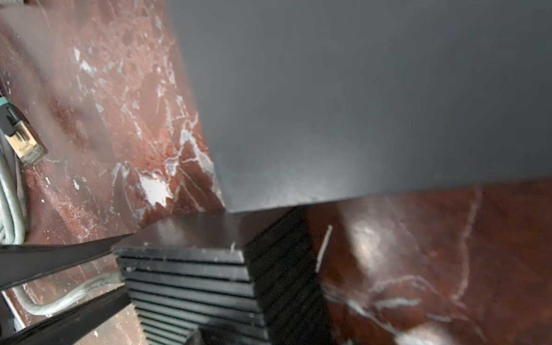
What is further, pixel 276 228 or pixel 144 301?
pixel 144 301

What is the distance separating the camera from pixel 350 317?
0.310 feet

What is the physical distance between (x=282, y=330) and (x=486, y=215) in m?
0.053

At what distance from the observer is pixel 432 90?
0.045 meters

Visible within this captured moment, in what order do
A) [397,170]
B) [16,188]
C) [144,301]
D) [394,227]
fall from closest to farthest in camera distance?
[397,170], [394,227], [144,301], [16,188]

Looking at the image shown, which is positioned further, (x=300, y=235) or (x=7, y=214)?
(x=7, y=214)

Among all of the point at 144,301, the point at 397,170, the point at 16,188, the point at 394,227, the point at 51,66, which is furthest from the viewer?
the point at 16,188

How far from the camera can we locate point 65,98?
0.526ft

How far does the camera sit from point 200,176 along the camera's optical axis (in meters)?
0.117

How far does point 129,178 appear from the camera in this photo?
145 millimetres

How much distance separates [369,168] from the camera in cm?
5.3

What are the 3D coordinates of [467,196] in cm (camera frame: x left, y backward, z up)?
(-4.1, -6.9, -0.5)

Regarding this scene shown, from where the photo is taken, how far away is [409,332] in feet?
0.277

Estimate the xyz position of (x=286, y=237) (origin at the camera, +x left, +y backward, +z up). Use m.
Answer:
(-0.003, -0.085, -0.016)

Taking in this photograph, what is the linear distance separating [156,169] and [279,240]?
7.3 cm

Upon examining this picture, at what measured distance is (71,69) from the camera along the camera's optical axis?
151mm

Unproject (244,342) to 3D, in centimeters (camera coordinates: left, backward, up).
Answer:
(0.8, -8.3, -4.2)

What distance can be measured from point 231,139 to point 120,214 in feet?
0.389

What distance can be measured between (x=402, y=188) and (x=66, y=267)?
131mm

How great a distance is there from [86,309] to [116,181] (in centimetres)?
5.5

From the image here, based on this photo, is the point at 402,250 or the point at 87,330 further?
the point at 87,330

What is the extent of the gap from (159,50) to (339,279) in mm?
94

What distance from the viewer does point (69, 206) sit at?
19.5 centimetres
